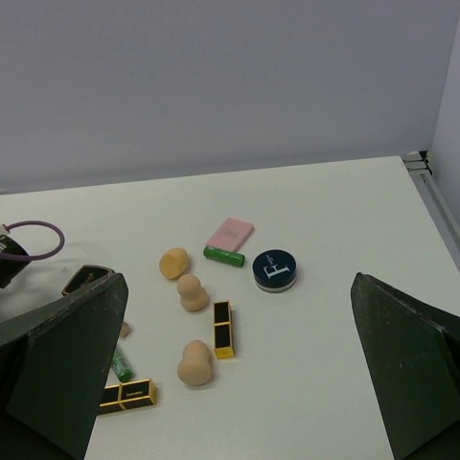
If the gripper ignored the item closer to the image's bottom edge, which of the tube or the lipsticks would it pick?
the tube
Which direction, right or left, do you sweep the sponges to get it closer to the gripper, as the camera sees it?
right
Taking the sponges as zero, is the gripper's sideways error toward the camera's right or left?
right
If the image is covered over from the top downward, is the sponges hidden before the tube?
no
